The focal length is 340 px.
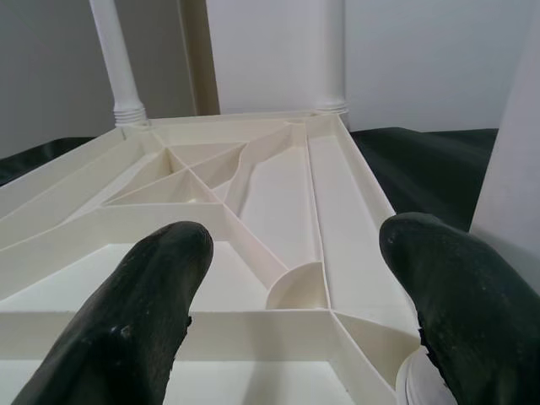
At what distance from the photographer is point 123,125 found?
1.695 feet

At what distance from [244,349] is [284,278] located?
36mm

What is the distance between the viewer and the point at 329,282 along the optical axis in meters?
0.171

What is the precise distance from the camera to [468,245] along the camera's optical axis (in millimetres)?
73

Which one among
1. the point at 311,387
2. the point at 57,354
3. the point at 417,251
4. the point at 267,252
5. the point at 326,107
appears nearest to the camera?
the point at 57,354

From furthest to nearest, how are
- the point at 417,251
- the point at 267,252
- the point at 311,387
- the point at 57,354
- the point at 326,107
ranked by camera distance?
the point at 326,107 > the point at 267,252 > the point at 311,387 > the point at 417,251 > the point at 57,354

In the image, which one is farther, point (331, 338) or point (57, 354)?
point (331, 338)

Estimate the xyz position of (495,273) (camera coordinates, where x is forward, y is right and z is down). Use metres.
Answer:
(0.064, 0.042, 0.014)

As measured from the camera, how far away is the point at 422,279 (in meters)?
0.078

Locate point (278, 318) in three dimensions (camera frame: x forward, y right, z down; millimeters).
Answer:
(141, 3, 50)

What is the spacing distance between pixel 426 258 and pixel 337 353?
8.0cm

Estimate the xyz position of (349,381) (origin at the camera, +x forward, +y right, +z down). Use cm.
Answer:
(12.9, 3.0, 7.0)

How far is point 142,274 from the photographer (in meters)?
0.068

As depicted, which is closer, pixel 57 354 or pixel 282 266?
pixel 57 354

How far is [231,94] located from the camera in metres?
0.555

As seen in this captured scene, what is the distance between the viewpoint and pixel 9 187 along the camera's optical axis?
0.285 m

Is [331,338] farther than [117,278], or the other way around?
[331,338]

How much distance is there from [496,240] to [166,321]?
0.086 m

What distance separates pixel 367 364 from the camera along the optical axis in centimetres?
11.8

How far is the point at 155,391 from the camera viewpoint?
0.064 metres

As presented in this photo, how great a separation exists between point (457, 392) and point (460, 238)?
31mm

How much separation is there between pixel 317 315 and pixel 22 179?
0.961ft

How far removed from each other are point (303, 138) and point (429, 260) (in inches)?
17.70
